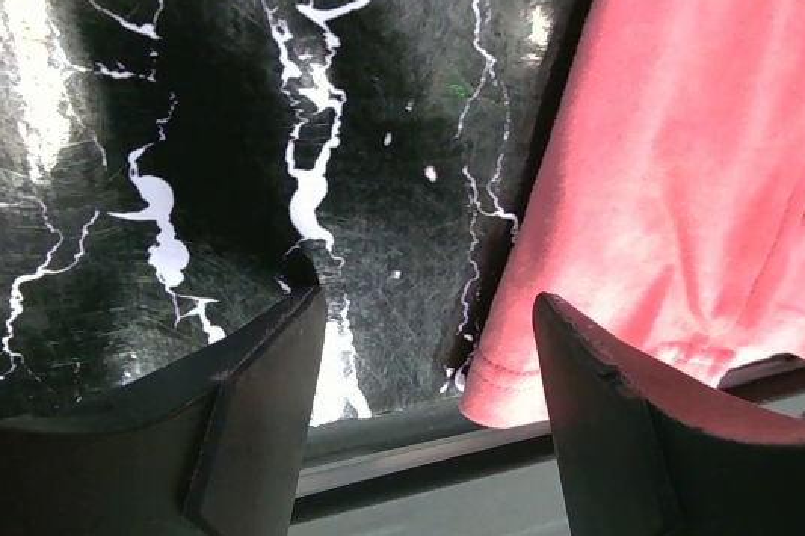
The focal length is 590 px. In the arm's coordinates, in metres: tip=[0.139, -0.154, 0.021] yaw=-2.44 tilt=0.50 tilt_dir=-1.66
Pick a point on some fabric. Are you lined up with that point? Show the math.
Fabric: at (724, 200)
Spot straight below the gripper: (408, 276)
Gap right in the picture ≈ 0.098 m
Gap up in the picture ≈ 0.011 m
Picture right, in the arm's axes = (cos(yaw), sin(yaw)) = (cos(-2.44), sin(-2.44)) = (-0.764, -0.645)
Picture up, in the arm's axes = (-sin(yaw), cos(yaw)) = (0.645, -0.764)
Move = gap right × picture right + gap up × picture up = 0.098 × (-0.764, -0.645) + 0.011 × (0.645, -0.764) = (-0.068, -0.072) m
Target = tip + move = (0.139, -0.154) + (-0.068, -0.072) = (0.071, -0.226) m
Distance to move = √((-0.068)² + (-0.072)²) = 0.099 m
Lined up (within 0.02 m)? 0.099 ≥ 0.02, so no
